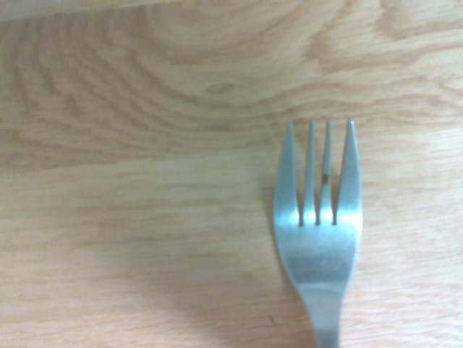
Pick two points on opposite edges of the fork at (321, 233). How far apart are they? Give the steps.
Real size ≈ 2.7 cm
Edge pixels: (274, 233), (360, 233)
Size in pixels = 360 - 274 = 86 px
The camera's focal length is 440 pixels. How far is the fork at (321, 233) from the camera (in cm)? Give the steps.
Depth = focal length × real size / size in pixels = 440 × 2.7 / 86 = 13.8 cm
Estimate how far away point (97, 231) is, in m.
0.147
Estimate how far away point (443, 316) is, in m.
0.146
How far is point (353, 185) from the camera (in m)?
0.142
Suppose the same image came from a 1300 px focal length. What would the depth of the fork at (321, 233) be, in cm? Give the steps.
Depth = focal length × real size / size in pixels = 1300 × 2.7 / 86 = 40.8 cm
